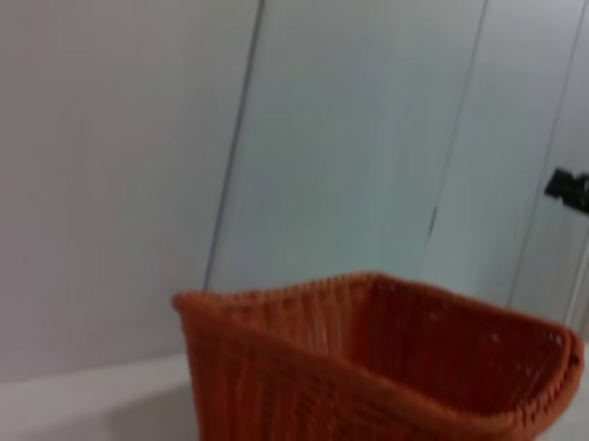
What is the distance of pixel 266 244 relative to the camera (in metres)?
0.544

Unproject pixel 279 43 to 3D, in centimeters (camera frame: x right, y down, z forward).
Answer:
(-0.8, -15.1, 47.2)

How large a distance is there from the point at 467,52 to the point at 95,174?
46.2cm

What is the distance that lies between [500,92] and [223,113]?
1.499 feet

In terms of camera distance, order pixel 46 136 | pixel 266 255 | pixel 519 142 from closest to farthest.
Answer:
1. pixel 46 136
2. pixel 266 255
3. pixel 519 142

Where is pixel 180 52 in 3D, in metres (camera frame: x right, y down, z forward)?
(-0.081, -0.129, 0.427)

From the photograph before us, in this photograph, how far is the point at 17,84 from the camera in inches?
14.24

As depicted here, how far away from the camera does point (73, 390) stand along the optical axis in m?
0.416

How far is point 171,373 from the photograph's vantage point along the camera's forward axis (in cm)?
47.5

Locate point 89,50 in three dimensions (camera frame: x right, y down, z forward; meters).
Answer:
(-0.136, -0.119, 0.387)

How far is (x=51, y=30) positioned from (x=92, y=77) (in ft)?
0.130

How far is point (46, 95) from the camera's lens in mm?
376

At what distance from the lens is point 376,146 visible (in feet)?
1.996

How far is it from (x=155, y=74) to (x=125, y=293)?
0.580 feet

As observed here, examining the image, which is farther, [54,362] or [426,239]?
[426,239]

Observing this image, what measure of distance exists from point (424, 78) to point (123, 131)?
34.7cm

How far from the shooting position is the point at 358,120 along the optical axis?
1.861 ft

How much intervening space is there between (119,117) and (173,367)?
21.7cm

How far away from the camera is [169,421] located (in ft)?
1.300

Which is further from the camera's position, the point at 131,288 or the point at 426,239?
the point at 426,239

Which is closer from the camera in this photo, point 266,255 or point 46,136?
point 46,136

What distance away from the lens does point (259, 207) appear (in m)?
0.525

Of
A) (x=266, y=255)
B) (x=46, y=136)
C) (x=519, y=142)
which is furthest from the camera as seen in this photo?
(x=519, y=142)
